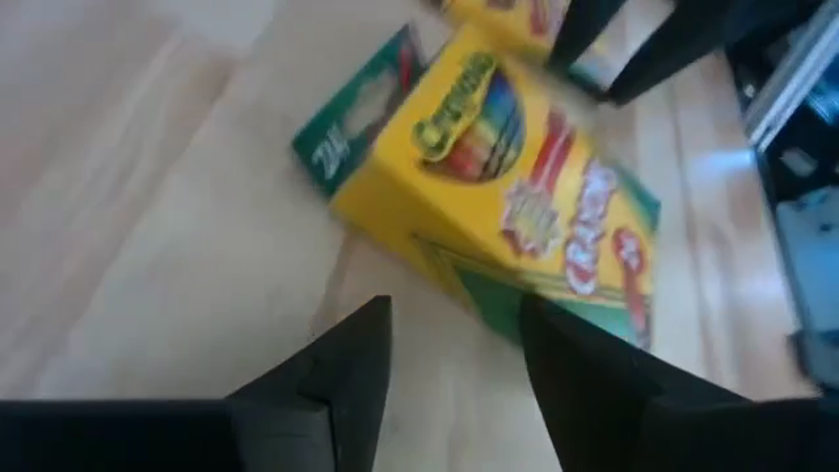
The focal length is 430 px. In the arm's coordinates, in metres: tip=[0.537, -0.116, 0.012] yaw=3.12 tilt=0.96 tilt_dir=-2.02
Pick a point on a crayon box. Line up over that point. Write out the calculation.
Crayon box: at (504, 209)
Where the gripper would land: (434, 326)
Offset right in the image ~ 0.003 m
Offset up in the image ~ 0.024 m
Image right, in the arm's axes = (cos(yaw), sin(yaw)) = (cos(3.12), sin(3.12)) = (-1.000, 0.022)
Image up, in the arm's axes = (-sin(yaw), cos(yaw)) = (-0.022, -1.000)
Move = offset right * image right + offset up * image up = 0.003 * (-1.000, 0.022) + 0.024 * (-0.022, -1.000) = (-0.004, -0.024) m
Target = tip + move = (0.537, -0.116) + (-0.004, -0.024) = (0.533, -0.140) m
Distance to move = sqrt((-0.004)**2 + (-0.024)**2) = 0.024 m
Lined up before moving (within 0.02 m)? 0.024 >= 0.02, so no
